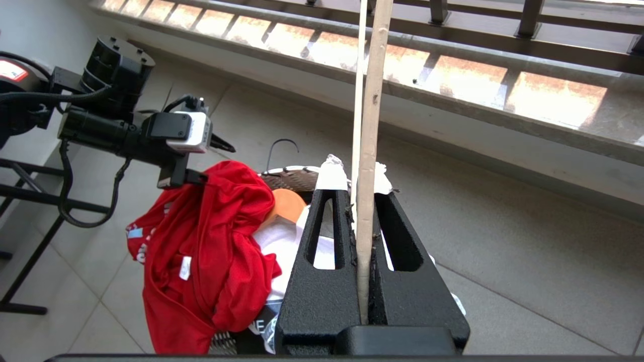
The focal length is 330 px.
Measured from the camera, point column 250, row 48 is 29.0 inches away.
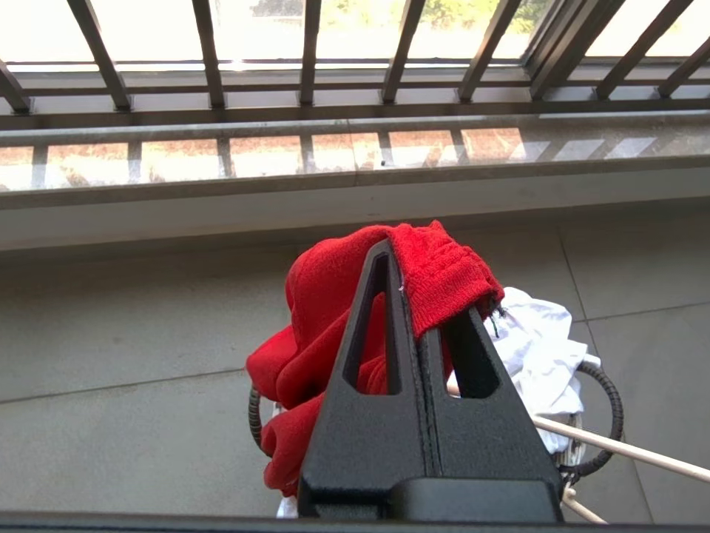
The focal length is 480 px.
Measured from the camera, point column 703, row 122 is 35.2 inches away.
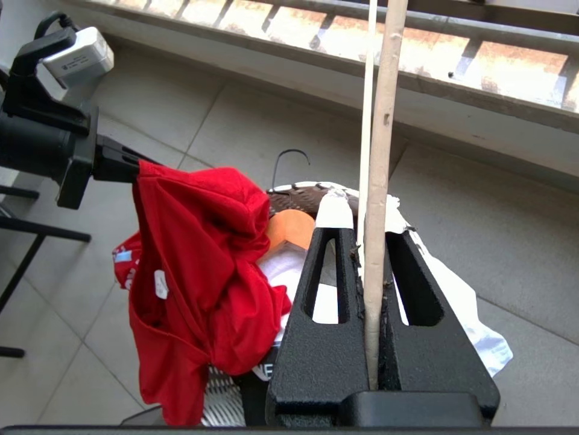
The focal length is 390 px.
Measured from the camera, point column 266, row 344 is 17.3 inches away.
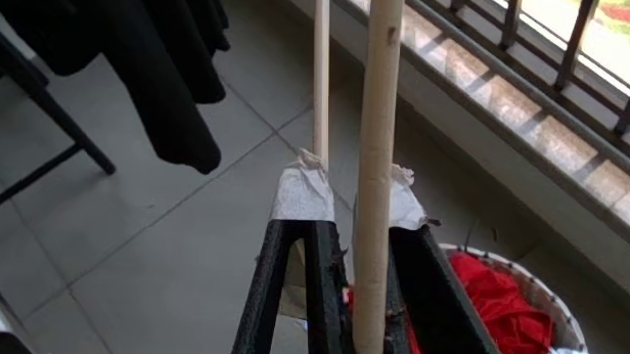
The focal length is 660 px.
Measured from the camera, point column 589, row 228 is 46.4 inches away.
